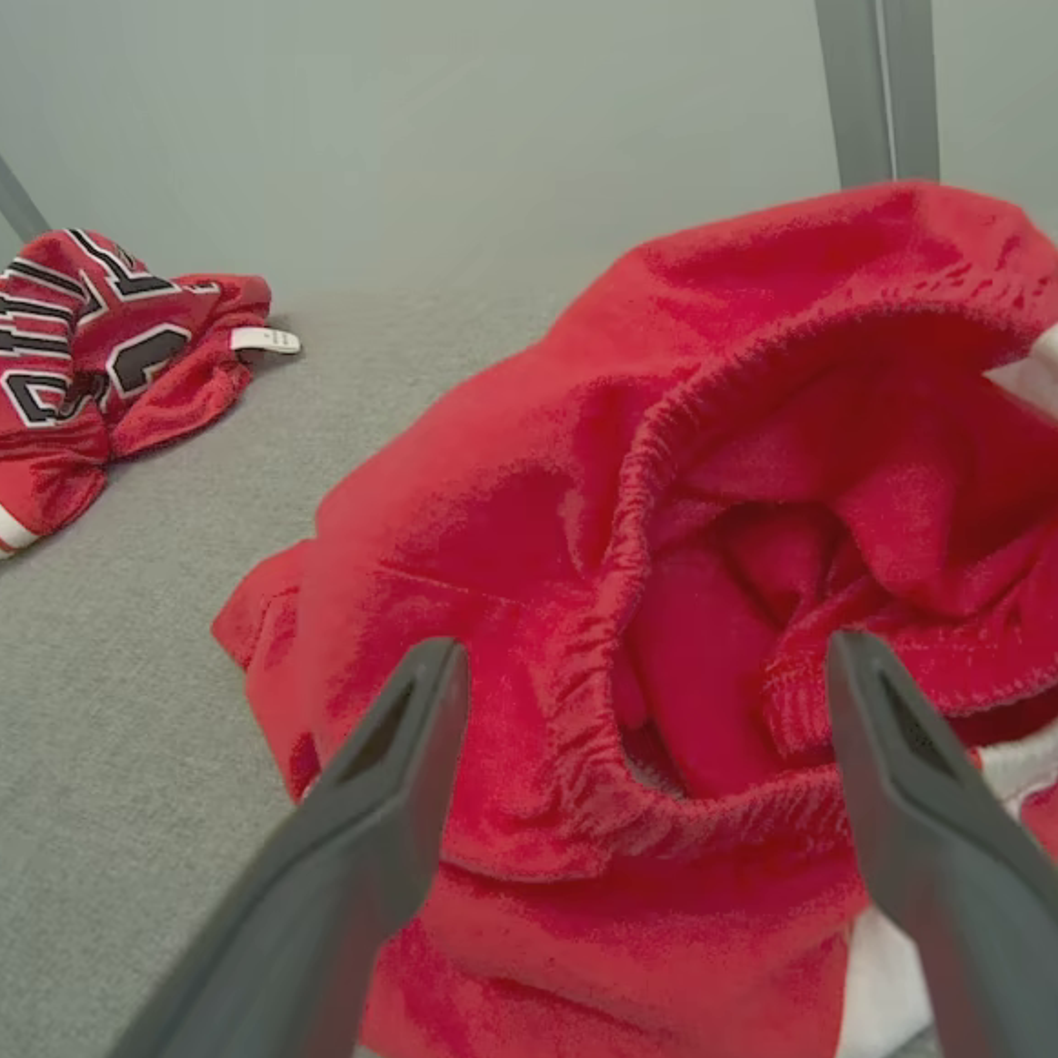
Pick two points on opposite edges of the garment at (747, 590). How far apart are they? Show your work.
Physical span ≈ 19.0 cm
Edge pixels: (387, 1055), (1031, 225)
Span in pixels = √((1031 − 387)² + (1055 − 225)²) = 1051 px
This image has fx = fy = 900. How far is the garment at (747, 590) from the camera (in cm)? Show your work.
Distance = focal length × physical span ÷ span in pixels = 900 × 19.0 ÷ 1051 = 16.3 cm
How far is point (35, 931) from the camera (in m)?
0.24
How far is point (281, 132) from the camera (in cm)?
85.1
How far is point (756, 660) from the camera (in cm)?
17.4
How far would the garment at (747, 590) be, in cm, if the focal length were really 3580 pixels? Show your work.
Distance = focal length × physical span ÷ span in pixels = 3580 × 19.0 ÷ 1051 = 64.7 cm
